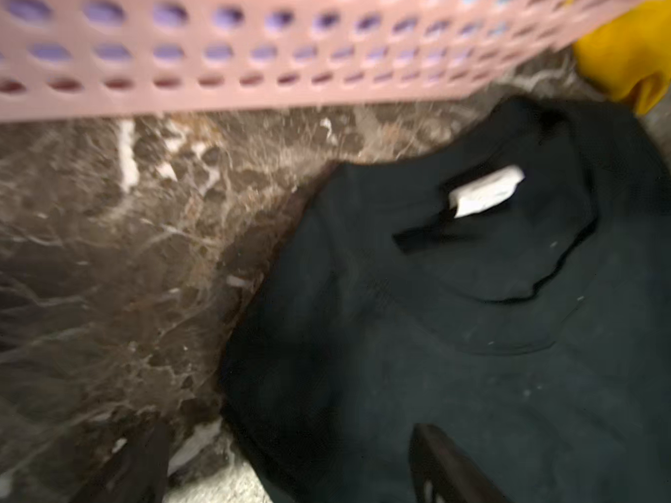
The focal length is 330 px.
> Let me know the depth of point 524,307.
I'd estimate 16.8 cm.
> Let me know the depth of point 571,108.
I'd estimate 21.0 cm.
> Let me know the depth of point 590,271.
I'd estimate 19.5 cm.
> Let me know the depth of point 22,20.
I'd estimate 6.4 cm.
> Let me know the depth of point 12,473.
I'd estimate 9.0 cm.
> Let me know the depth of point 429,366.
I'd estimate 14.7 cm.
